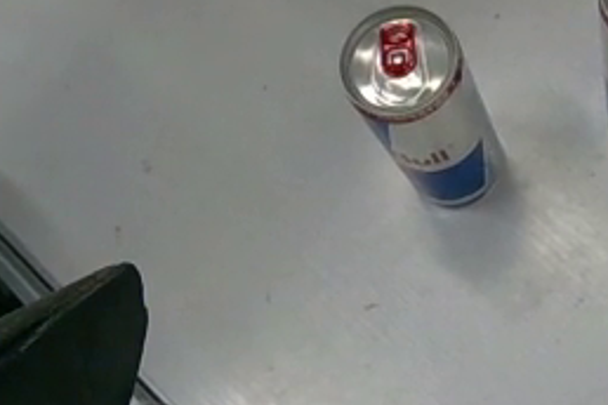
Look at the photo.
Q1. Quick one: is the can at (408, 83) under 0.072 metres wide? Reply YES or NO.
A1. YES.

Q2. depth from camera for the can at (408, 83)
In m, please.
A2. 0.384 metres.

